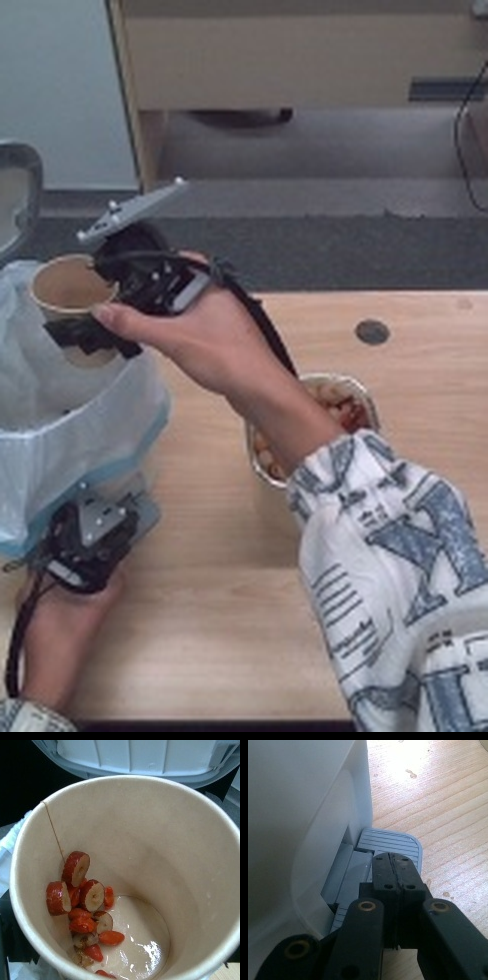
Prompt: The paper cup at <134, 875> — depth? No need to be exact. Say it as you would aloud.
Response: seven inches

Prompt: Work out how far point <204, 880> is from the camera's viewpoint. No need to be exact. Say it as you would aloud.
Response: four inches

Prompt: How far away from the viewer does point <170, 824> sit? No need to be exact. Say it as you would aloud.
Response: four inches

